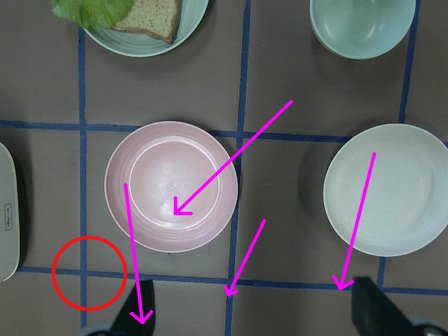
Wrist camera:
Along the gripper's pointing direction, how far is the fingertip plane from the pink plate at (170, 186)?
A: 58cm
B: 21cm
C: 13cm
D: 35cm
D
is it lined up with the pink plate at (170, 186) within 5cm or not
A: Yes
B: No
B
